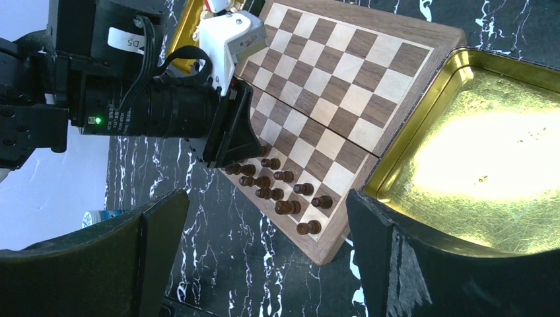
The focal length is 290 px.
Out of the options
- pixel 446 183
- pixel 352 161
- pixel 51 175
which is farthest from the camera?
pixel 51 175

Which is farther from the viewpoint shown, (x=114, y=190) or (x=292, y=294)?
(x=114, y=190)

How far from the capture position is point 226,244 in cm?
46.7

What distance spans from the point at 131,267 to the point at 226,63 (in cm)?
20.3

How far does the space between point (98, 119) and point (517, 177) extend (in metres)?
0.35

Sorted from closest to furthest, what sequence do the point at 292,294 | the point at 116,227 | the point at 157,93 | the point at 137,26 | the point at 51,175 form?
the point at 116,227 → the point at 137,26 → the point at 157,93 → the point at 292,294 → the point at 51,175

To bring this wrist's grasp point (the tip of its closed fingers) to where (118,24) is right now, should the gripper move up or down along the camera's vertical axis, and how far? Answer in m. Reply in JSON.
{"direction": "up", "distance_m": 0.110}

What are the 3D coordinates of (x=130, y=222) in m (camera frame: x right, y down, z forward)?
(-0.050, 0.020, 0.095)

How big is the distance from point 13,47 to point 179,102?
4.59 inches

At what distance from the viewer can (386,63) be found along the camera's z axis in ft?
1.02

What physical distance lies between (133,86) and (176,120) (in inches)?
1.98

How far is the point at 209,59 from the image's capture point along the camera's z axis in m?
0.27

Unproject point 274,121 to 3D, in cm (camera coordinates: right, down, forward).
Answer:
(-0.9, -5.6, 39.9)

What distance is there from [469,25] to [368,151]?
0.16m

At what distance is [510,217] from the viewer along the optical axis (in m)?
0.25

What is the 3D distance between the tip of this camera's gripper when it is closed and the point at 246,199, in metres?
0.31

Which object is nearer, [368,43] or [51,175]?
[368,43]

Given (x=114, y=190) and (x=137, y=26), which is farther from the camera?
(x=114, y=190)

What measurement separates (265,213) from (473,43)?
30.7 centimetres

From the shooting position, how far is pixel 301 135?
369 millimetres

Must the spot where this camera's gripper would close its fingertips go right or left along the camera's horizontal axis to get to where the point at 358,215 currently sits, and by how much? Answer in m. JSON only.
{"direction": "right", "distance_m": 0.042}

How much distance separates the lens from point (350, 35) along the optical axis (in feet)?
1.12

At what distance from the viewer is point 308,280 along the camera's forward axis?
1.209 ft

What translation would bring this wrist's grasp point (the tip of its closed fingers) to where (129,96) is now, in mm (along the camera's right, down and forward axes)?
(-111, -69, 73)

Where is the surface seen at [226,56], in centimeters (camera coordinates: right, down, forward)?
(-4.8, -9.2, 25.1)

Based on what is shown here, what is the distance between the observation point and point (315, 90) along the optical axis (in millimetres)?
363

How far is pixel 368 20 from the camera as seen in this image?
0.33 meters
